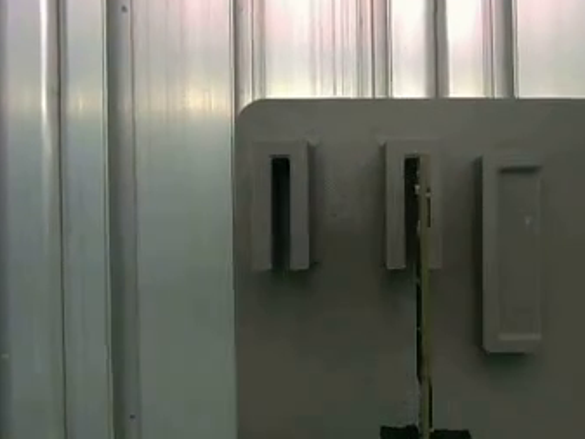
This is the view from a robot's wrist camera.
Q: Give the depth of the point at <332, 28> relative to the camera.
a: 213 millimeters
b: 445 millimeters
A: a
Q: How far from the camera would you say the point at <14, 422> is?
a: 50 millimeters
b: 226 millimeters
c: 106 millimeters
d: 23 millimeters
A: b
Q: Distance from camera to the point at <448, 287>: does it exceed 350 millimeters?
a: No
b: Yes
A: a
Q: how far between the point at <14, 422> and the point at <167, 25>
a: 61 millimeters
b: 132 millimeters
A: b
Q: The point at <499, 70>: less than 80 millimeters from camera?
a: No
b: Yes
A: a
